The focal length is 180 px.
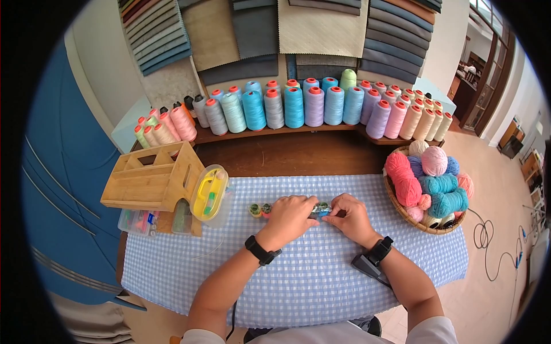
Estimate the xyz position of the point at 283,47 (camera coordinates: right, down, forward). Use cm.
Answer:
(-1.1, -32.9, 34.7)

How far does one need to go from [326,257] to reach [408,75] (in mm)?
592

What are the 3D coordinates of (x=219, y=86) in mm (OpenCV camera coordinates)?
(-213, -290, 465)

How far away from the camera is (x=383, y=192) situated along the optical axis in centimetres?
44.6

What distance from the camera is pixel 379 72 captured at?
401mm

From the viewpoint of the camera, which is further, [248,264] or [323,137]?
[323,137]

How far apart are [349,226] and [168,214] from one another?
0.495m

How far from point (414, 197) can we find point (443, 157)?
128 mm

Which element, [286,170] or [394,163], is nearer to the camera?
[394,163]

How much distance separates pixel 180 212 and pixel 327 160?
1.474 feet

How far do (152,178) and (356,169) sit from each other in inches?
22.21

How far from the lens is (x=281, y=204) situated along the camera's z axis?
1.173 feet

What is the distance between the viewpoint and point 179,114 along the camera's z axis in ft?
1.291

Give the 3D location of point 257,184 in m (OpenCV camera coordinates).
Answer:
(-0.086, 0.013, 0.483)

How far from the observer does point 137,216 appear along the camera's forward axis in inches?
14.89

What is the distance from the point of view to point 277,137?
1.925 feet

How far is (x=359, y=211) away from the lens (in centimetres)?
34.5

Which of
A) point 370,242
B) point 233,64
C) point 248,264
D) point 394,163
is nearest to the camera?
point 248,264

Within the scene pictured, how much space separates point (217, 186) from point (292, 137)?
0.302 metres

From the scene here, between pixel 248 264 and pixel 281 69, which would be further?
pixel 281 69

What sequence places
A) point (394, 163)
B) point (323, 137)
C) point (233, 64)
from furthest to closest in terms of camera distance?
point (323, 137)
point (233, 64)
point (394, 163)

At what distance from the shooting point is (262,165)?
523mm

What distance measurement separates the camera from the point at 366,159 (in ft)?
1.730
